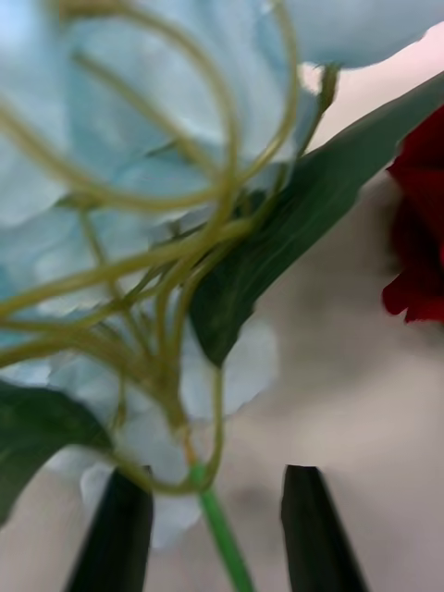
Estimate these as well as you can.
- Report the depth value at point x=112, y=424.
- about 110 millimetres
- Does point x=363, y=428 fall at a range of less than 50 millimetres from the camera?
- no
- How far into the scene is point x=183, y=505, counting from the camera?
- about 112 millimetres
